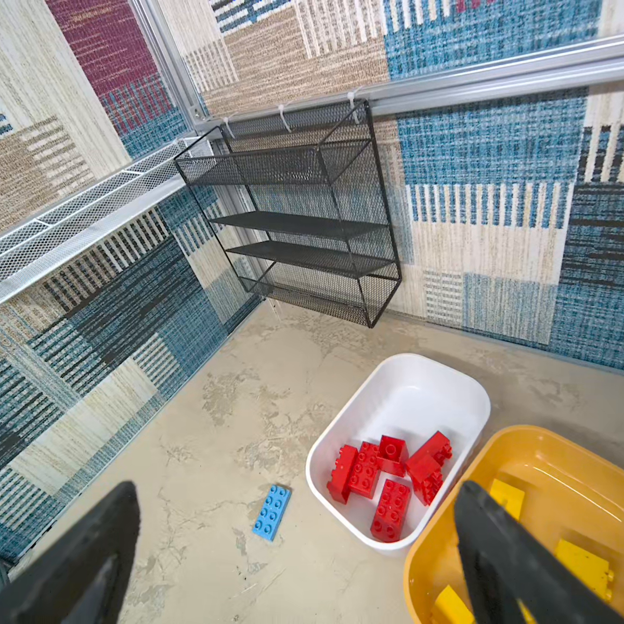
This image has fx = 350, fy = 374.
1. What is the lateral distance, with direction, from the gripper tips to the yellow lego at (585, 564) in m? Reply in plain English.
0.278m to the right, approximately.
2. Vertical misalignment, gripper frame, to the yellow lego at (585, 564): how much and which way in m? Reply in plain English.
The yellow lego at (585, 564) is 0.269m down.
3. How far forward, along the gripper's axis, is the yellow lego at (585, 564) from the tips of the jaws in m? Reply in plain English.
0.131m ahead.
